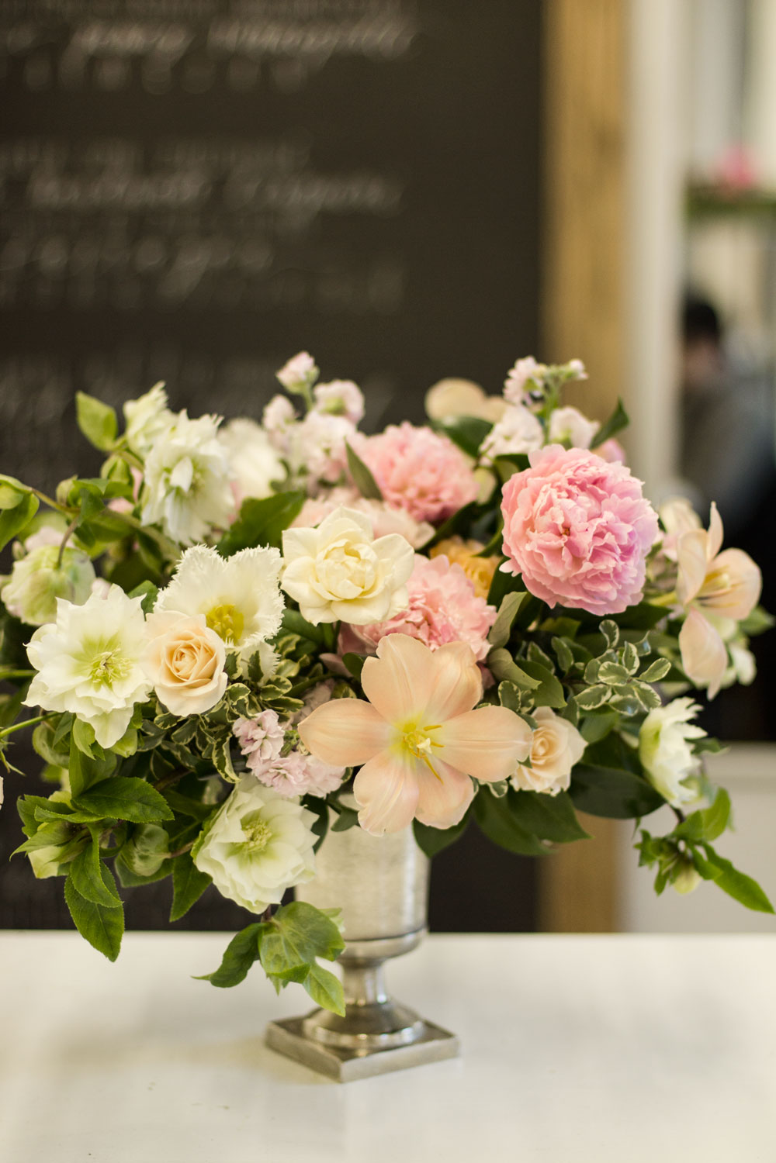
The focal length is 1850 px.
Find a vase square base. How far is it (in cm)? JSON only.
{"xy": [360, 1060], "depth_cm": 94.3}
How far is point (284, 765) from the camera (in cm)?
83.6
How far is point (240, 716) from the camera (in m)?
0.833
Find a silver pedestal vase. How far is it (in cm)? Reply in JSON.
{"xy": [369, 943], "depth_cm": 97.5}
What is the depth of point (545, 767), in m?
0.880
